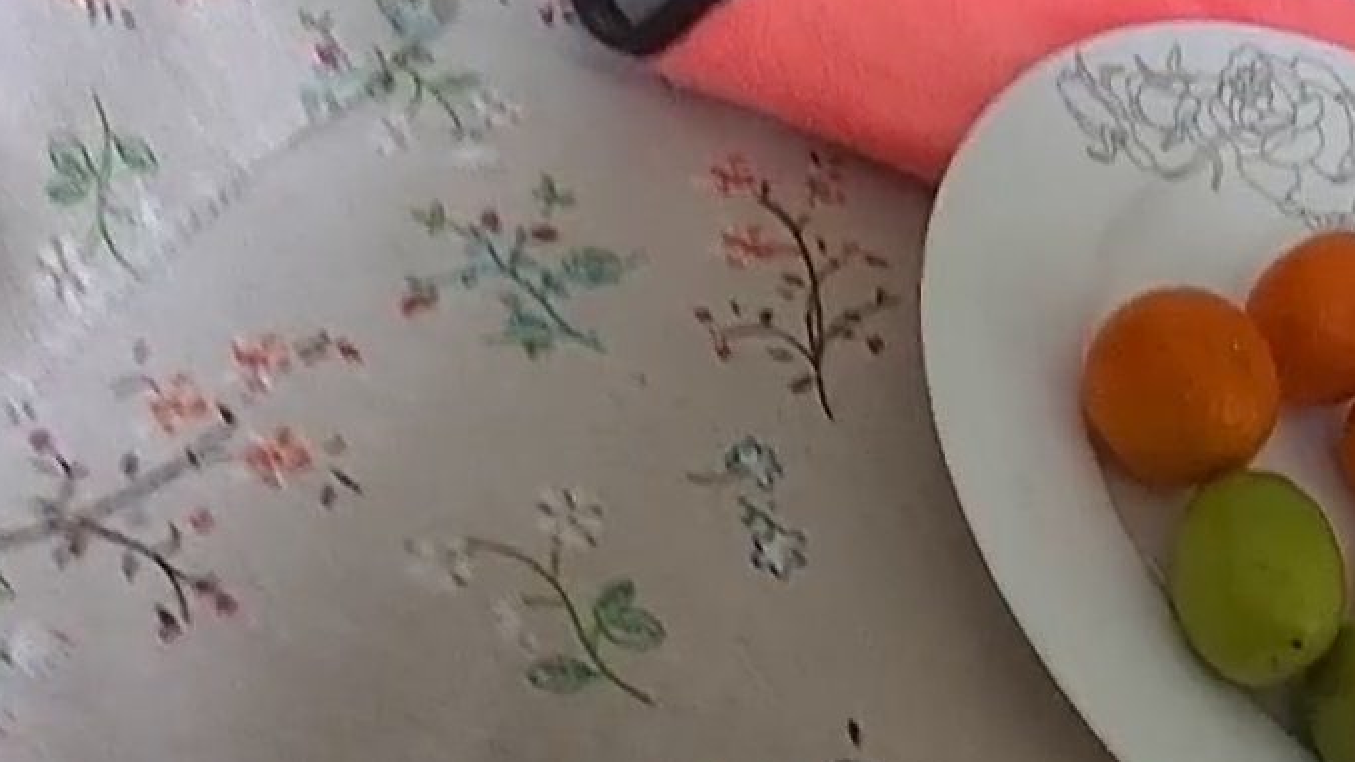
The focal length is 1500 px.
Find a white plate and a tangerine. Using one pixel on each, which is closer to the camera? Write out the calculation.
White plate: pixel (1165, 157), depth ≈ 27.2 cm
Tangerine: pixel (1177, 373), depth ≈ 22.2 cm
Compare the depths: 22.2 < 27.2
Closer: tangerine
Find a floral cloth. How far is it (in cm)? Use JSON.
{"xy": [265, 445], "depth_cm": 22.7}
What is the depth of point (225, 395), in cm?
23.2
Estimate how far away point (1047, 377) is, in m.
0.241
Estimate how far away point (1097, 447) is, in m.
0.239
